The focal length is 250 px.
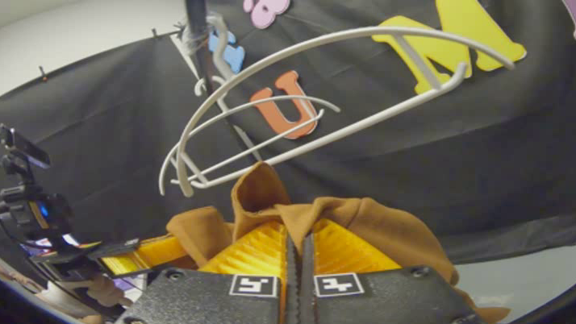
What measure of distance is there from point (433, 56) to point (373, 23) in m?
0.198

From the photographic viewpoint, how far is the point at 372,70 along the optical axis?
2.151 feet

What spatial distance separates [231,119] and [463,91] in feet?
3.366

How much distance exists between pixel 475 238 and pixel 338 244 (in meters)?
1.185

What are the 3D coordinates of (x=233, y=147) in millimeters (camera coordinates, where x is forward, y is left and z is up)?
(1161, 262, 79)

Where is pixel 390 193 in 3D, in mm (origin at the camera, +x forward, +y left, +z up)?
(953, -428, -155)

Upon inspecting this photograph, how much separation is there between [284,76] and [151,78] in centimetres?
63.5

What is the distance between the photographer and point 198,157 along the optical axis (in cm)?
105.6

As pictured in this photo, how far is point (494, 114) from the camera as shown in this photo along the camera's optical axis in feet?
1.587

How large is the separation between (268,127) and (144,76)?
26.36 inches

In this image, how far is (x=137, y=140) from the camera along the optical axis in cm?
101.6

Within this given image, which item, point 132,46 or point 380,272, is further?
point 132,46

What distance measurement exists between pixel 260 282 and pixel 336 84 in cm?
79.4

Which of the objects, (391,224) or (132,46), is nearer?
(391,224)

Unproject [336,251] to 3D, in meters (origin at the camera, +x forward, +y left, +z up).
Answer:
(0.103, -0.021, -0.046)

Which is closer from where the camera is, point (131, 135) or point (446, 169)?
point (446, 169)

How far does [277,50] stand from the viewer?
812mm

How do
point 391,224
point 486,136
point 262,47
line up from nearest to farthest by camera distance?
point 391,224 < point 486,136 < point 262,47

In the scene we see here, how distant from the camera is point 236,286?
0.233 feet

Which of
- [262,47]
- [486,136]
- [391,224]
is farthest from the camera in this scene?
[262,47]

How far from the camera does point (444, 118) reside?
0.620 metres

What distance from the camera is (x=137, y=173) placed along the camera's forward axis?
3.468 feet

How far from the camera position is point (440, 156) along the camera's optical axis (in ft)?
2.364
